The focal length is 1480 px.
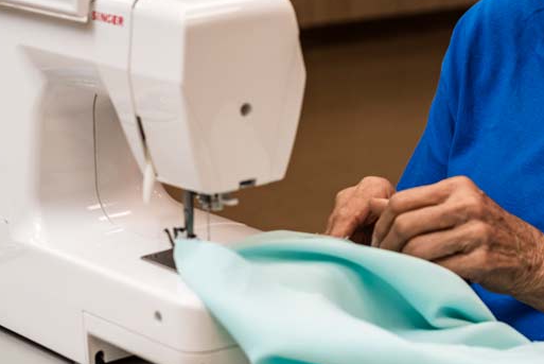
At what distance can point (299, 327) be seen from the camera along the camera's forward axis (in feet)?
3.55

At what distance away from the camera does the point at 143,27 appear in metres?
1.15

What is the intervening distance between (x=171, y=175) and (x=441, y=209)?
223 millimetres

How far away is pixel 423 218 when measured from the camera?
122 cm

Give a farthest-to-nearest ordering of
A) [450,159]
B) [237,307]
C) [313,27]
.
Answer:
[313,27], [450,159], [237,307]

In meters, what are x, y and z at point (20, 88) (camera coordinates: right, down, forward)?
(-0.22, -0.08, 1.31)

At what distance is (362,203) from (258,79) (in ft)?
0.93

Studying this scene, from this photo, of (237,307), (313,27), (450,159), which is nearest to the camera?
(237,307)

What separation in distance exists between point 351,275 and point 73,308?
24cm

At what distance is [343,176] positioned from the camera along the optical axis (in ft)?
14.4

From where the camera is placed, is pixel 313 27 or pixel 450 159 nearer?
pixel 450 159

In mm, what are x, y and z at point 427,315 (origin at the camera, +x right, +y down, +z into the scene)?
(120, 103, 1143)

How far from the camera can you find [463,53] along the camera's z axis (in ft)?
5.38

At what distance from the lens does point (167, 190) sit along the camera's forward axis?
1401 mm

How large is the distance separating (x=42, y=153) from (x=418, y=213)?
0.34 m

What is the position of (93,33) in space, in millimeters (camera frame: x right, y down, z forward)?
(-144, -120, 1213)

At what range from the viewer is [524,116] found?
1552 millimetres

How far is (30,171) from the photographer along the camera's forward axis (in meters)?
1.32

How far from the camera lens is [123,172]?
137 cm

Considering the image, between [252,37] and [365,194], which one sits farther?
[365,194]

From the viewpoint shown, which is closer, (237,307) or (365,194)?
(237,307)

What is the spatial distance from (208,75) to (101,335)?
0.79 ft

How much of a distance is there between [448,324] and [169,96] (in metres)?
0.28
